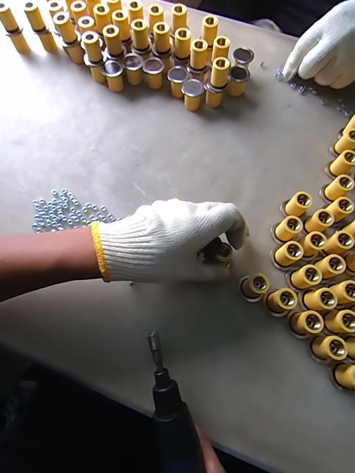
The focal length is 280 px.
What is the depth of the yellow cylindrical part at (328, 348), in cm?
28.8
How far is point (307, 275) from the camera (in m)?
0.303
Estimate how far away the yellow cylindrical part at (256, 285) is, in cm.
31.0
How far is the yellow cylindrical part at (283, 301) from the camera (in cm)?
30.5
